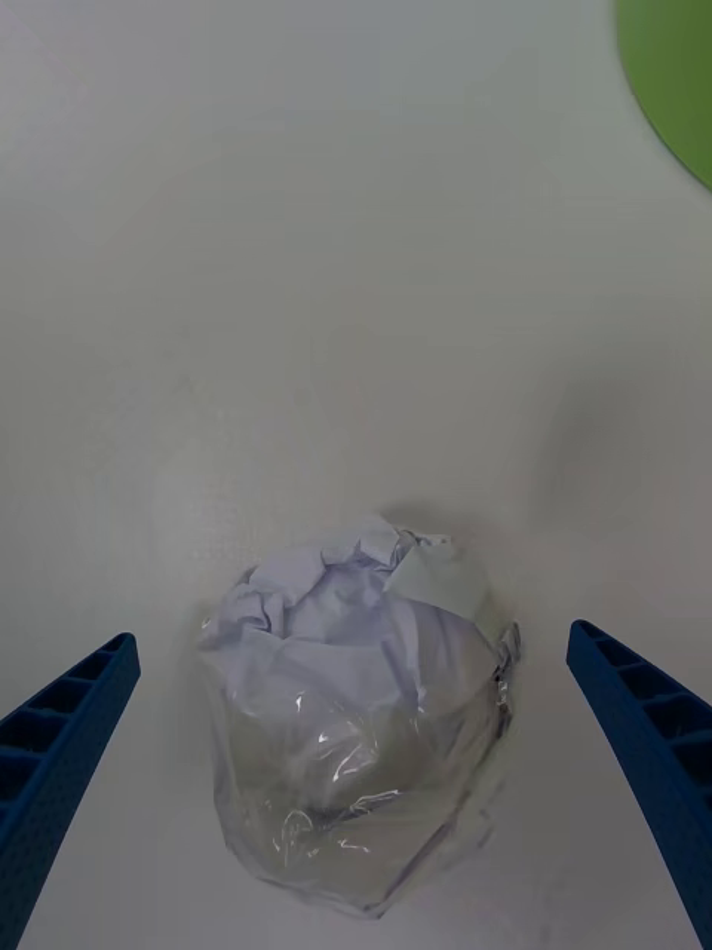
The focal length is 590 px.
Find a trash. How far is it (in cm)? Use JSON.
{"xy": [356, 713], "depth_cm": 9.9}
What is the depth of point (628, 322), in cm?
17.2
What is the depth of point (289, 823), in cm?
10.1
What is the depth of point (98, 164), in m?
0.18
